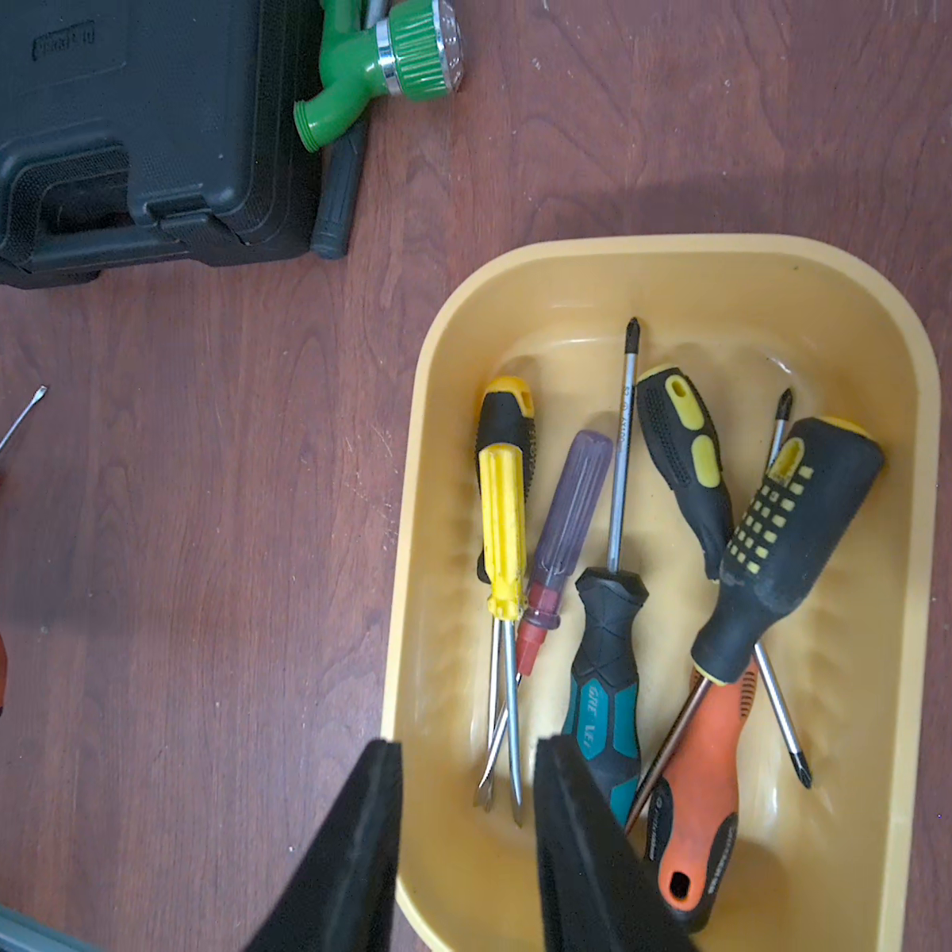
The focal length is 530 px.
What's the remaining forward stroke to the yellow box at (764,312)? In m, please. About 0.146m along the axis.
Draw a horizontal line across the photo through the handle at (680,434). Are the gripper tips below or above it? The gripper tips appear below the handle at (680,434) in the photo.
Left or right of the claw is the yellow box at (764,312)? Confirmed: right.
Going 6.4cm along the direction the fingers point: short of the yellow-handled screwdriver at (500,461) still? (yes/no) Yes.
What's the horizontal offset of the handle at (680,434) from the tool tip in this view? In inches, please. From here, 3.2in to the right.
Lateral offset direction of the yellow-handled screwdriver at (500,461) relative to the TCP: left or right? Right, that's it.
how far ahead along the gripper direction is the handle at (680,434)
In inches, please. 5.1in along the approach axis.
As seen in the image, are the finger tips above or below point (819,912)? In the image, the finger tips are above point (819,912).
